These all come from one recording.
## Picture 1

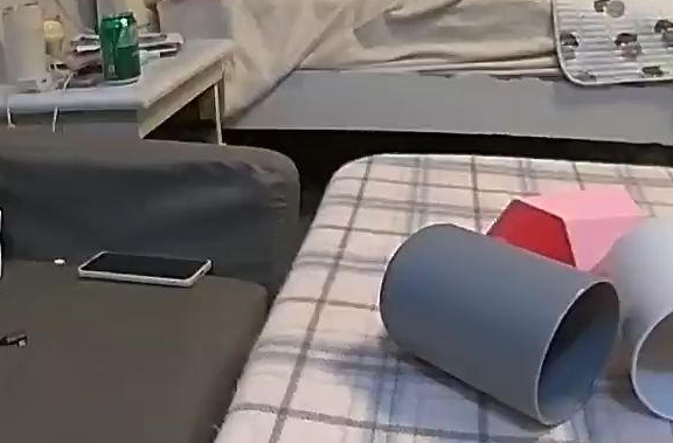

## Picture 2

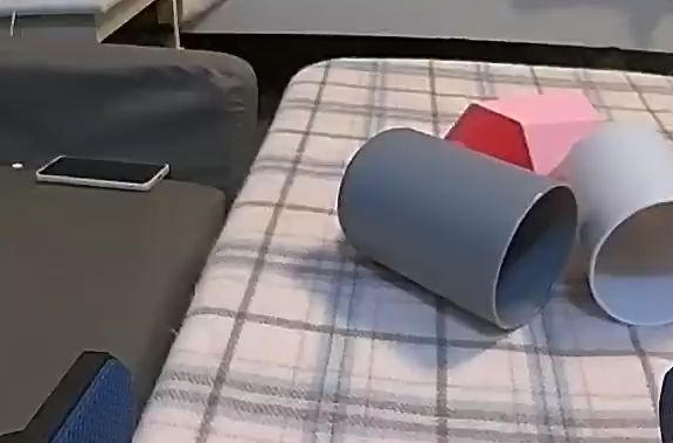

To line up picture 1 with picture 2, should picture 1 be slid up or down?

Up

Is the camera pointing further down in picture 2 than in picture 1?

Yes

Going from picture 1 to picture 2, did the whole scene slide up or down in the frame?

Up

